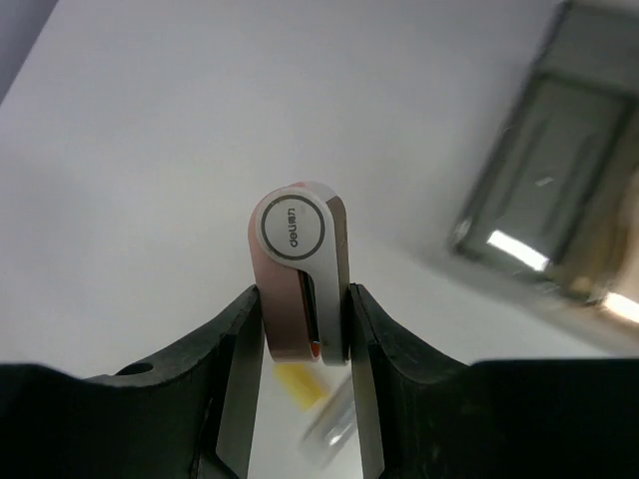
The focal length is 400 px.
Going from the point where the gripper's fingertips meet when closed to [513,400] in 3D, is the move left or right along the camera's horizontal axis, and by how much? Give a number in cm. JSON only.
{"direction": "right", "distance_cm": 2.1}

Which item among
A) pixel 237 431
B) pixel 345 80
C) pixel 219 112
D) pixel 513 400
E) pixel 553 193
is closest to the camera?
pixel 513 400

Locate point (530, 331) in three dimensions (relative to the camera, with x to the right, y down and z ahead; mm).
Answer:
(139, 59, 261)

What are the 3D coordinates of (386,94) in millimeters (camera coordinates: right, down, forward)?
(50, -114, 303)

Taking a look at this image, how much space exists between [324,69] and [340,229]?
0.760 feet

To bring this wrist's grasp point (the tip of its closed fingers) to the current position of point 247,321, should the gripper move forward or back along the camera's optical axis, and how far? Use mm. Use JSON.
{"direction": "back", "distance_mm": 42}

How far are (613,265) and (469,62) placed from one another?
0.572 feet

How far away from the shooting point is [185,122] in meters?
0.34

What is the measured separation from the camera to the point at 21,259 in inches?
14.47

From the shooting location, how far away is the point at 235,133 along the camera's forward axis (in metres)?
0.33

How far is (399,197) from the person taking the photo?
0.29 metres

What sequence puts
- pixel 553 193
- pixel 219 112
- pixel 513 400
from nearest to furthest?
pixel 513 400 < pixel 553 193 < pixel 219 112

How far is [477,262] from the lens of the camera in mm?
274

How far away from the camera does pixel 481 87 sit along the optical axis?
0.29m

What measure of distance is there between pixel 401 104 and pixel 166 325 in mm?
258

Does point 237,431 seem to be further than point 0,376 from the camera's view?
Yes

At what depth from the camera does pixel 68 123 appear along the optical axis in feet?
1.22

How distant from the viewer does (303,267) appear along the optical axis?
0.12 m

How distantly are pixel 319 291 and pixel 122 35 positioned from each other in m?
0.37

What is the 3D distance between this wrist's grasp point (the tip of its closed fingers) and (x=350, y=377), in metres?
0.16

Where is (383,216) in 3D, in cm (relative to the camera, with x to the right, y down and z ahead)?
(4.6, -2.0, 29.3)

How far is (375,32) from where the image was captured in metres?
0.31

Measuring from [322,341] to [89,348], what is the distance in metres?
0.29

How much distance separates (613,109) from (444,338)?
19.2 cm

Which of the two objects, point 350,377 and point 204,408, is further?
point 350,377

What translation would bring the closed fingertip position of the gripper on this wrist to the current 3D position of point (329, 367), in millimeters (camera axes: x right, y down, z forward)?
(11, 73, 140)
